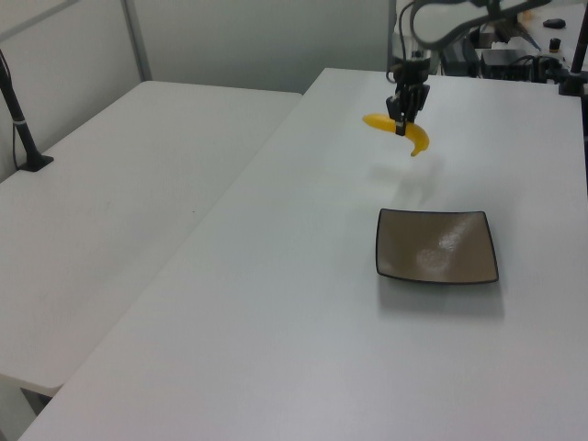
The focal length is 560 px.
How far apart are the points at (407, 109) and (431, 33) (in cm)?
24.4
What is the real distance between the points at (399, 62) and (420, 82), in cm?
6.1
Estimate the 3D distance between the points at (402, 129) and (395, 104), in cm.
8.7
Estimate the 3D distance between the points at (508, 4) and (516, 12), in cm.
2.1
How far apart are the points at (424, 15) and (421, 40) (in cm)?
4.8
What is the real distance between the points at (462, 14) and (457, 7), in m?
0.015
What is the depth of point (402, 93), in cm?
120.8
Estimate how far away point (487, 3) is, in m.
0.948
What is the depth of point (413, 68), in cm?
117.6
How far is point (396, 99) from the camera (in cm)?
120.9
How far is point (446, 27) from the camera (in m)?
0.996
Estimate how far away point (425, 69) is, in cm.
118.7
